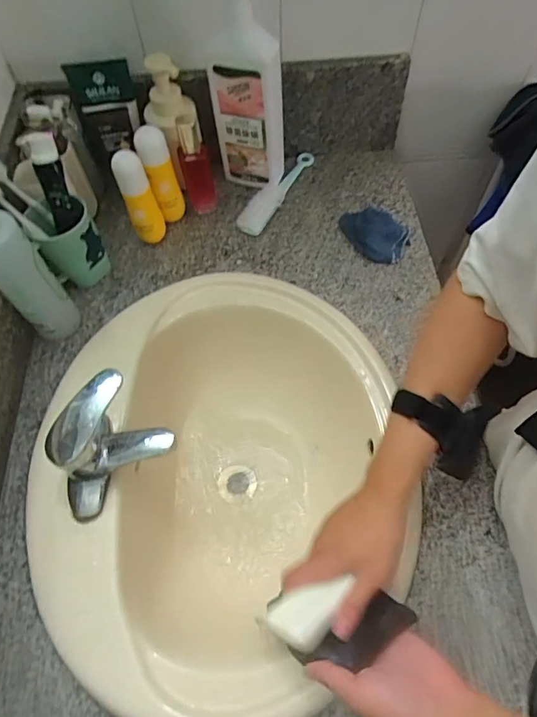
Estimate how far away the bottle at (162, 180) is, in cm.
69.9
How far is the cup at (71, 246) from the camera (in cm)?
65.9
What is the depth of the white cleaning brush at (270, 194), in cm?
77.0
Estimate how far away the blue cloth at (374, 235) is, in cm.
70.4
